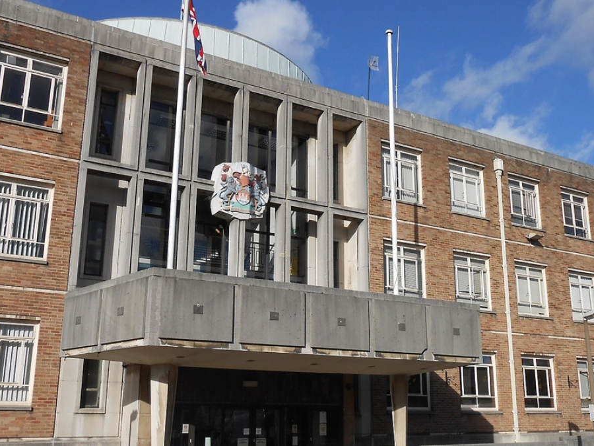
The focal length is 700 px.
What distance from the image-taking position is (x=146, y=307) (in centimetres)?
1475

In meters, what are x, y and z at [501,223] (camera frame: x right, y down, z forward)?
(7.98, 0.00, 27.67)

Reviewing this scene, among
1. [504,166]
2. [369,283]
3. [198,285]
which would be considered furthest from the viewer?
[504,166]

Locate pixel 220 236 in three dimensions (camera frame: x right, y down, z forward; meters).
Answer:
(-2.36, 0.41, 21.83)

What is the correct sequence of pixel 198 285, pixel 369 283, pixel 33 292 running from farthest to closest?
pixel 369 283, pixel 33 292, pixel 198 285

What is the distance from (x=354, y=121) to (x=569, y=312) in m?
12.0

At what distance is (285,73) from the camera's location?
29715mm

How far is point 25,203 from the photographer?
18.8 meters

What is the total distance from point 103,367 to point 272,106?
997cm

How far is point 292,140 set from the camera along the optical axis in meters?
24.5

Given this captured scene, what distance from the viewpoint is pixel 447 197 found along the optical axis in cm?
2654

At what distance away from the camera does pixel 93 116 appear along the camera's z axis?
67.2 ft

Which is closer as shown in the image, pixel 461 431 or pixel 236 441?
pixel 236 441

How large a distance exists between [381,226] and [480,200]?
5.57 meters

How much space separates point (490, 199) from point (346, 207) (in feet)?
23.4

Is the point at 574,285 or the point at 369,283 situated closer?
the point at 369,283

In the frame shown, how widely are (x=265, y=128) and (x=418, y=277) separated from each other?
7.56 metres

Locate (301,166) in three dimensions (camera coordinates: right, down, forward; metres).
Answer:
(0.15, -1.96, 24.35)

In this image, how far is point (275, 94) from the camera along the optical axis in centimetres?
2301

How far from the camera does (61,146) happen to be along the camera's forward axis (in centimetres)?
1928

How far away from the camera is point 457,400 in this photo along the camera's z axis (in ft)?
80.2

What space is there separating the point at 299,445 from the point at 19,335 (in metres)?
9.07

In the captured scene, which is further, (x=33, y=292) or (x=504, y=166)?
(x=504, y=166)
